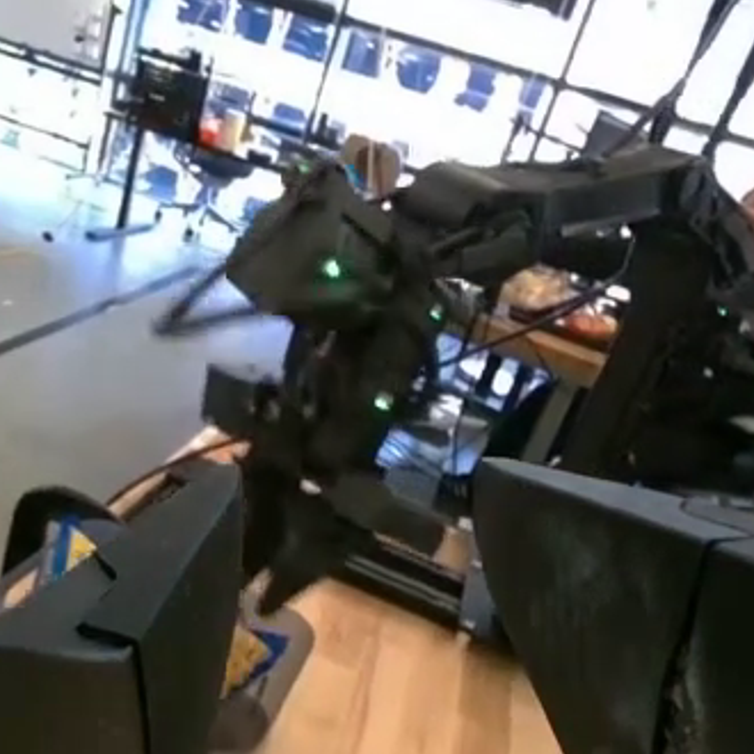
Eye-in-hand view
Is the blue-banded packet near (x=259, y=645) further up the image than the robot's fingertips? No.
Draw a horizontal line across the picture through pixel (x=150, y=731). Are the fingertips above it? Yes.
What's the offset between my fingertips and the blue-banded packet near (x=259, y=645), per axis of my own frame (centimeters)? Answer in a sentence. My fingers reach the blue-banded packet near (x=259, y=645) once I move 3.1 centimeters left, 28.8 centimeters down and 30.6 centimeters forward.
